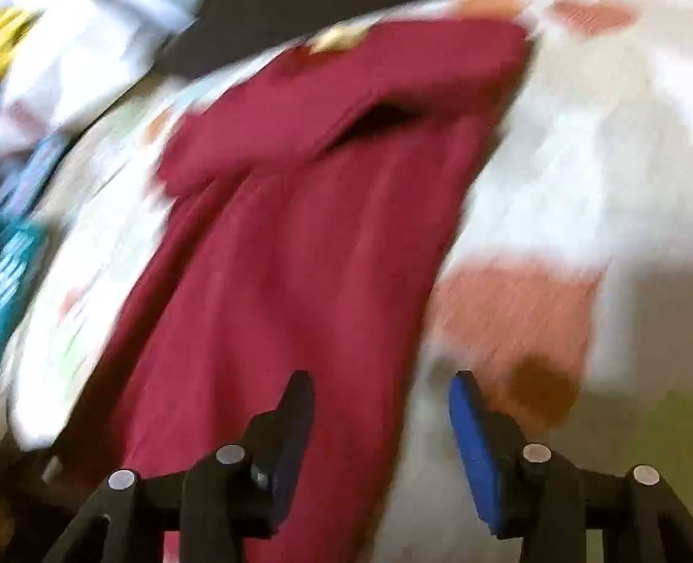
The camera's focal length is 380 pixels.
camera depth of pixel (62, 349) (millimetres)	412
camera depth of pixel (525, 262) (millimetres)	183
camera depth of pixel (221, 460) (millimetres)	75
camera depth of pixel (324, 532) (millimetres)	158
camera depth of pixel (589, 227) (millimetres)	174
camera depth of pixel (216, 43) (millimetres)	579
